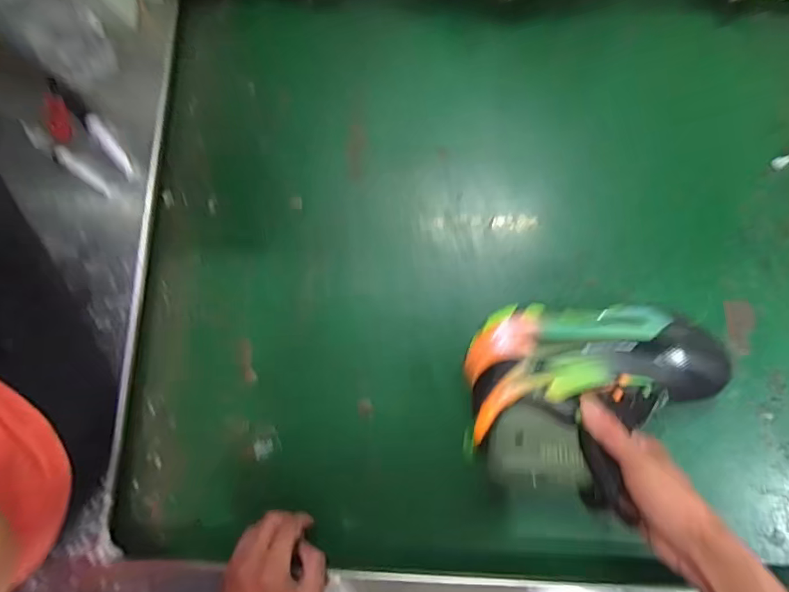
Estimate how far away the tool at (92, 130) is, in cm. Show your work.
Edges: (47, 77), (136, 171)
True span across the line of sight ≈ 15.1 cm
Apparent span = sqrt((136 - 47)^2 + (171 - 77)^2) = 129 px
Focal length ≈ 470 px
Distance from the camera = focal length * true span / apparent span = 470 * 15.1 / 129 = 55.0 cm
